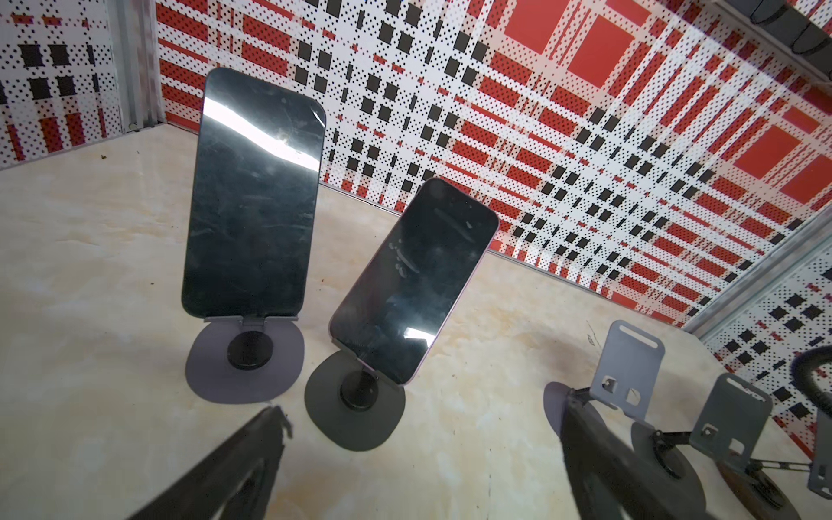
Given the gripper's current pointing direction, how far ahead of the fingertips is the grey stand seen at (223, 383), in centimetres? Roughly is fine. approx. 10 cm
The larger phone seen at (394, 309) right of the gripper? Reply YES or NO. NO
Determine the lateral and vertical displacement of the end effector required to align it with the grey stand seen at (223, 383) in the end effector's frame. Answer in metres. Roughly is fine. left by 0.15 m, down by 0.09 m
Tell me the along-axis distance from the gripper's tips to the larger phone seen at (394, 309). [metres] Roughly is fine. approx. 0.12 m
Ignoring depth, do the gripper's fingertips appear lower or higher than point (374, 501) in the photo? higher
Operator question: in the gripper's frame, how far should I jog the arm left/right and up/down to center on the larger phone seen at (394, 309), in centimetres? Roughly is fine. left by 2 cm, down by 4 cm
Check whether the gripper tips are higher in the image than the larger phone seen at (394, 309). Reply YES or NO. NO
